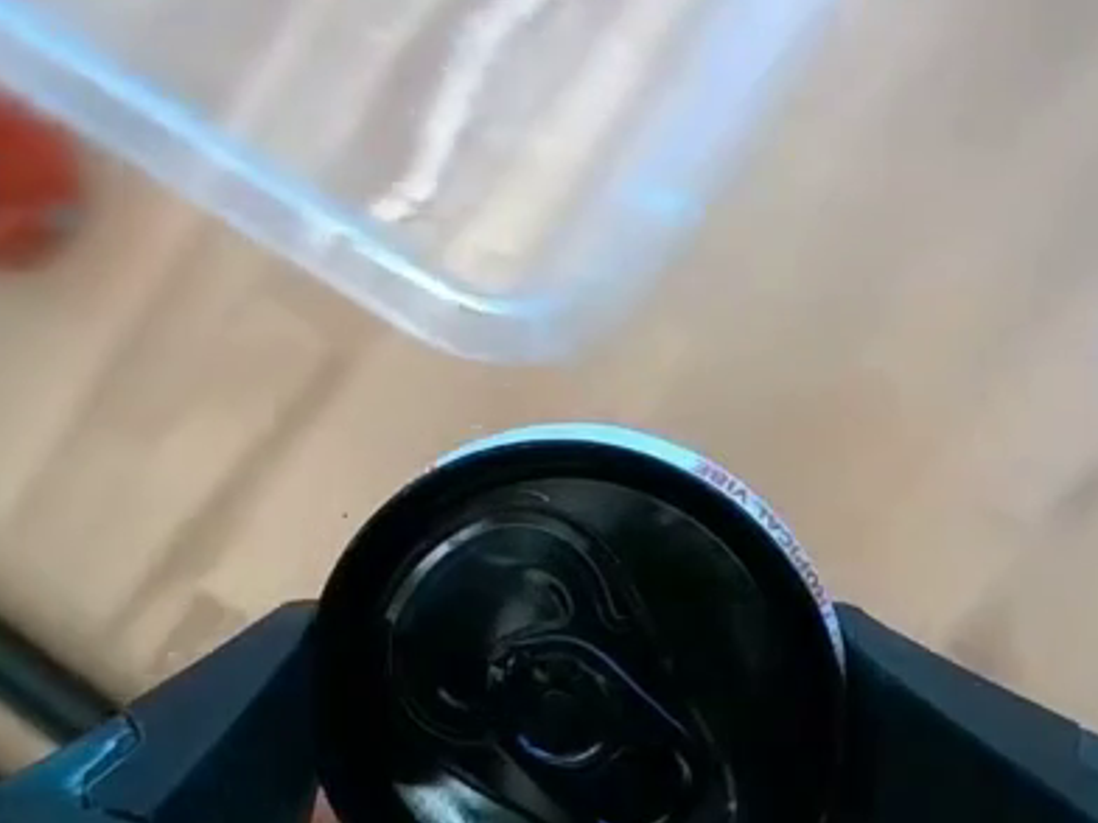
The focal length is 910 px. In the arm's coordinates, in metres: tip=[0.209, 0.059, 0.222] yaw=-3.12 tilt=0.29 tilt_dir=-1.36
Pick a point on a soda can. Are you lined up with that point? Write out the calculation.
Soda can: at (575, 734)
Where the gripper would land: (528, 651)
Error right in the picture: about 0.004 m
Error up in the picture: about -0.005 m
Picture right, in the arm's axes = (cos(yaw), sin(yaw)) = (cos(-3.12), sin(-3.12)) = (-1.000, -0.022)
Picture up, in the arm's axes = (-sin(yaw), cos(yaw)) = (0.022, -1.000)
Move = error right * picture right + error up * picture up = 0.004 * (-1.000, -0.022) + (-0.005) * (0.022, -1.000) = (-0.004, 0.005) m
Goal = tip + move = (0.209, 0.059) + (-0.004, 0.005) = (0.205, 0.064) m
Length of the move = sqrt((-0.004)^2 + 0.005^2) = 0.006 m
Lined up (within 0.02 m)? 0.006 < 0.02, so yes
